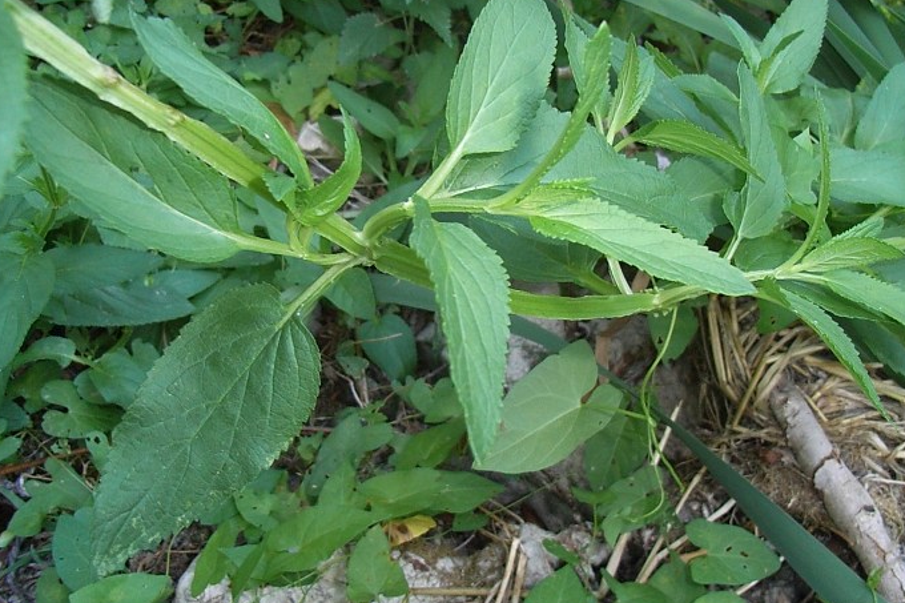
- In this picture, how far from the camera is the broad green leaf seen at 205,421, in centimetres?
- 54.4 centimetres
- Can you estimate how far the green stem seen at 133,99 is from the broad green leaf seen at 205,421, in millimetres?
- 148 millimetres
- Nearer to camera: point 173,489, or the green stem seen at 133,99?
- the green stem seen at 133,99
